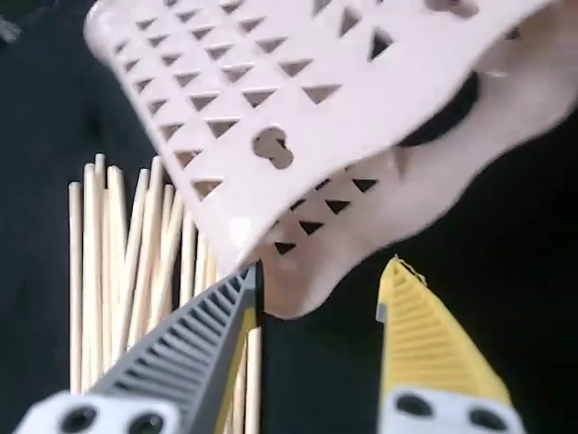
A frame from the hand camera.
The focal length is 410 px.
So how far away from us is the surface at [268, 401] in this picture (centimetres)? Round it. Maybe 18 cm.
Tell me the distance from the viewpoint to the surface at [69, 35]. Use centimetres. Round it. 34 cm.
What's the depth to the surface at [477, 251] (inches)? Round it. 7 in, roughly.
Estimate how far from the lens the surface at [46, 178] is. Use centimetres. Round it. Maybe 28 cm.
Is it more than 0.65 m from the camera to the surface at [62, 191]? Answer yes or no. no
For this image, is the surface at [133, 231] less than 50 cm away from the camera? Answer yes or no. yes
